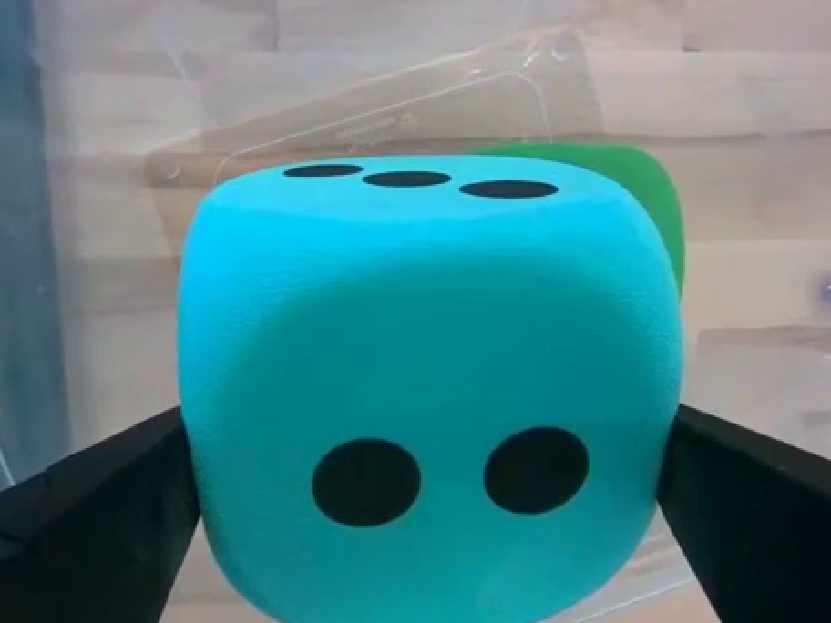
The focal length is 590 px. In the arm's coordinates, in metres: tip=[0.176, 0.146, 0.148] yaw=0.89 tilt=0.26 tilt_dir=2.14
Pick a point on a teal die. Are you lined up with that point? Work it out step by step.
Teal die: pixel (430, 341)
Where the gripper would land: (431, 419)
Error right in the picture ≈ -0.005 m
Error up in the picture ≈ 0.019 m
Picture right, in the arm's axes = (cos(yaw), sin(yaw)) = (cos(0.89), sin(0.89)) = (0.629, 0.777)
Picture up, in the arm's axes = (-sin(yaw), cos(yaw)) = (-0.777, 0.629)
Move = error right × picture right + error up × picture up = -0.005 × (0.629, 0.777) + 0.019 × (-0.777, 0.629) = (-0.018, 0.008) m
Goal = tip + move = (0.176, 0.146) + (-0.018, 0.008) = (0.158, 0.154) m
Length of the move = √((-0.018)² + 0.008²) = 0.01970 m
Lined up (within 0.02 m)? 0.01970 < 0.02, so yes
